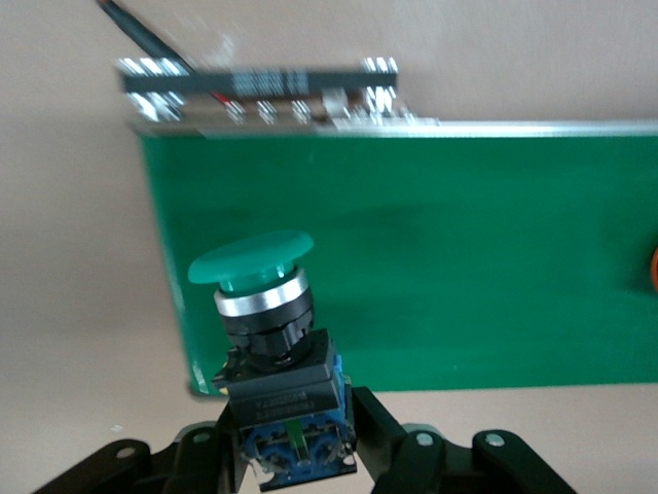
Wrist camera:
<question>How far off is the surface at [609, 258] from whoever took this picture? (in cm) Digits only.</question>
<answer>20.2</answer>
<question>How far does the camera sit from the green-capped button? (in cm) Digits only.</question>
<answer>11.2</answer>
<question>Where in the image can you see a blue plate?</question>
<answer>not in this picture</answer>
